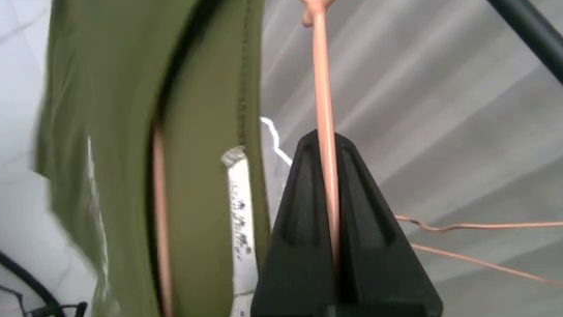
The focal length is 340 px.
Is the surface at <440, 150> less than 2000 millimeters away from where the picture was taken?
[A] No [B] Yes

B

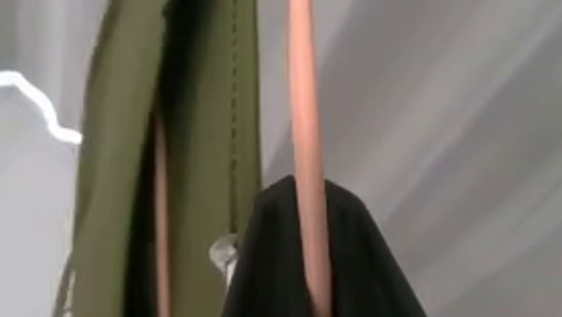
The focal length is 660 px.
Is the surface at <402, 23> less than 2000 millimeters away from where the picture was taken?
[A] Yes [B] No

A

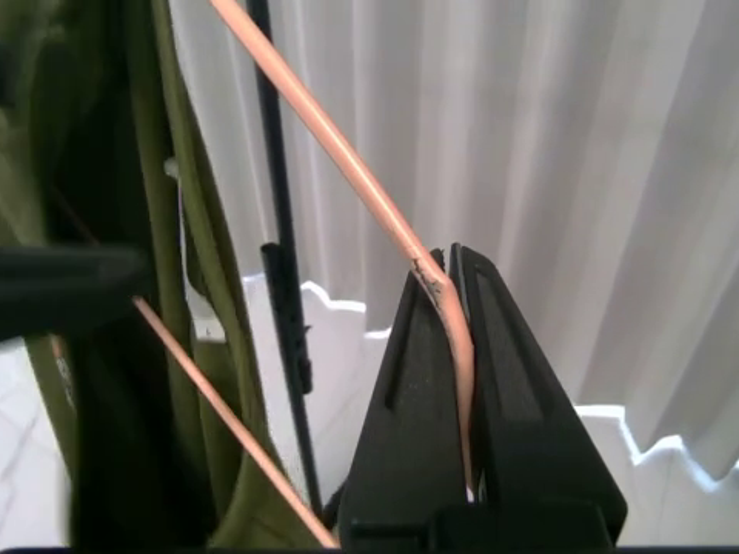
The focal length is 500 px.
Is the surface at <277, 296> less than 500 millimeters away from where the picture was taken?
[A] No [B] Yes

A

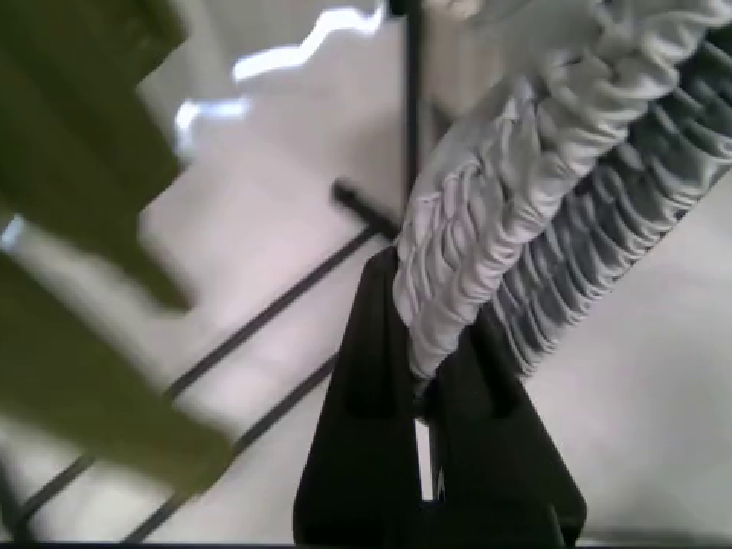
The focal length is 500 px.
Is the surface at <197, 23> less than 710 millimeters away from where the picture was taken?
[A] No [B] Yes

A

